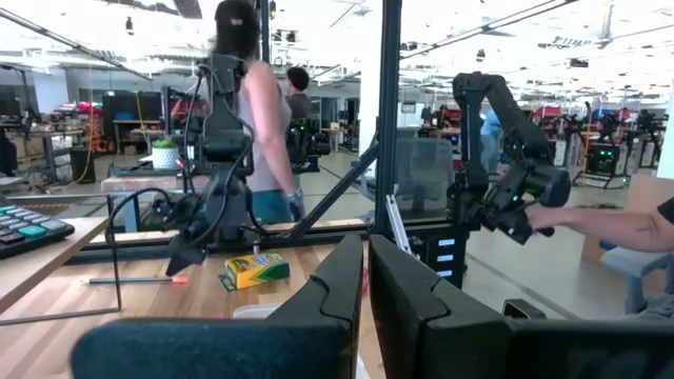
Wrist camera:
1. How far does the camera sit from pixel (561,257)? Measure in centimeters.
Approximately 278.0 centimeters.
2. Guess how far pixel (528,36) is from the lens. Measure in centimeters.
Approximately 403.0 centimeters.
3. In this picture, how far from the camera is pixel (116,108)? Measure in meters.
Approximately 4.054 meters.
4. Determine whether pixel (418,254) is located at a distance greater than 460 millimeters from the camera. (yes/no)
Yes.
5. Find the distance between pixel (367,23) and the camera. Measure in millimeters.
Approximately 3968 millimeters.
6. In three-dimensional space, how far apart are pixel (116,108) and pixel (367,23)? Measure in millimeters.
Approximately 3152 millimeters.
